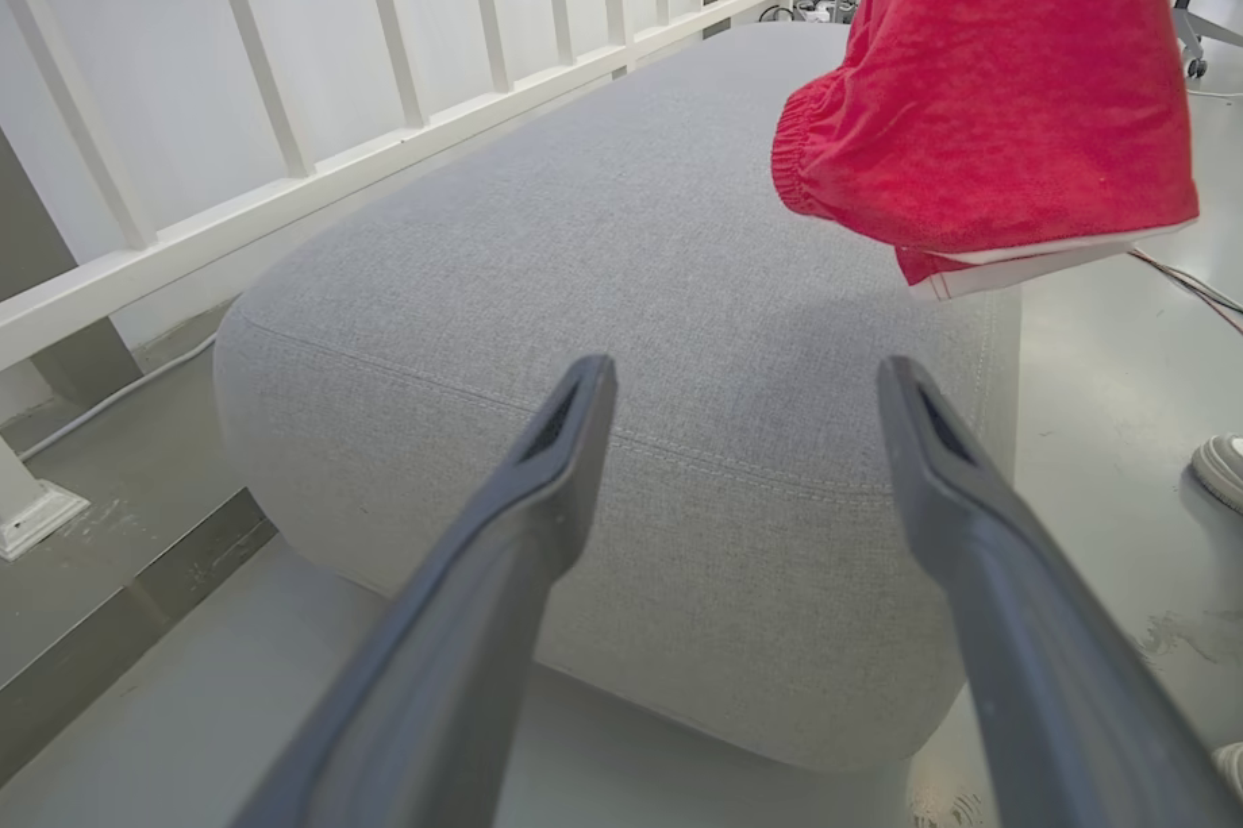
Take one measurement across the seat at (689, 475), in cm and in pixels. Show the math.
Physical size ~ 56.0 cm
Edge pixels: (472, 151), (881, 763)
Apparent size = sqrt((881 - 472)**2 + (763 - 151)**2) = 736 px
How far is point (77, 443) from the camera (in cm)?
65.8
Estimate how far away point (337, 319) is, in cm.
41.5
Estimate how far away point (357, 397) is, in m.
0.40
